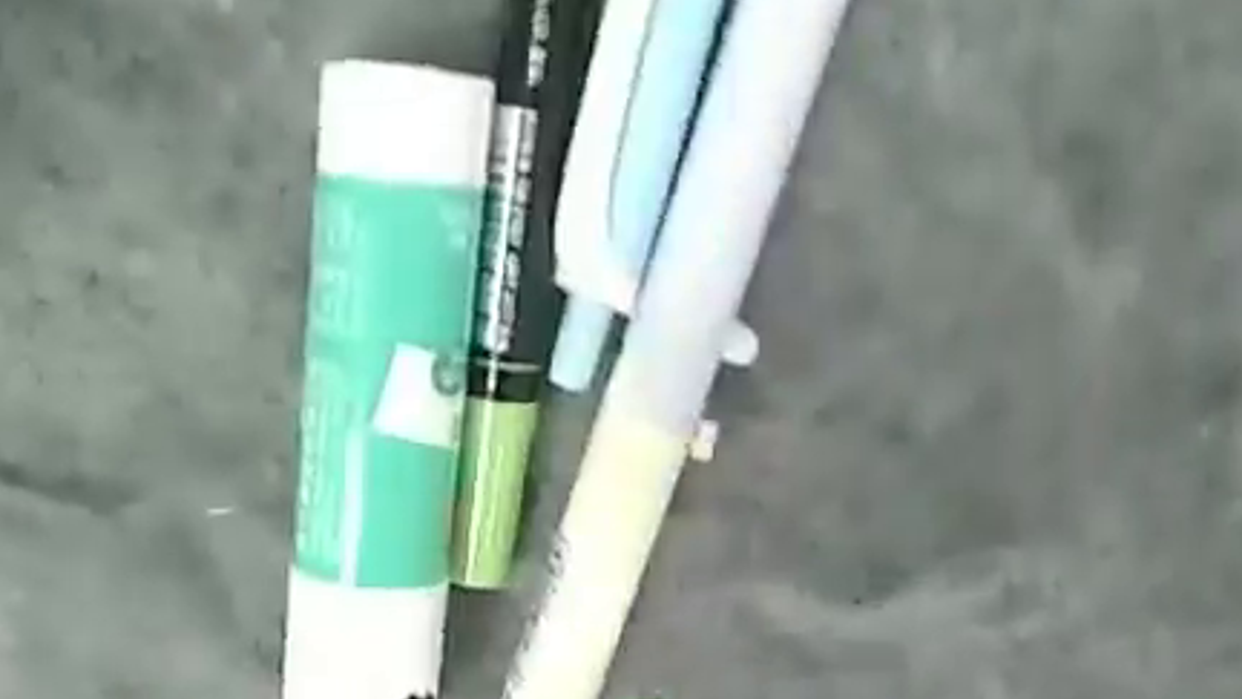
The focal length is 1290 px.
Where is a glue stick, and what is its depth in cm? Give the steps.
Position in the image: (403, 130)
Opposite edges: (303, 398), (461, 409)
Span in pixels = sqrt((461 - 303)**2 + (409 - 398)**2) = 158 px
Real span ~ 1.9 cm
Distance from the camera = focal length * real span / span in pixels = 1290 * 1.9 / 158 = 15.5 cm
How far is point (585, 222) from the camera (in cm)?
15.5
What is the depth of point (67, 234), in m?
0.165
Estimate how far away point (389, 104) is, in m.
0.149
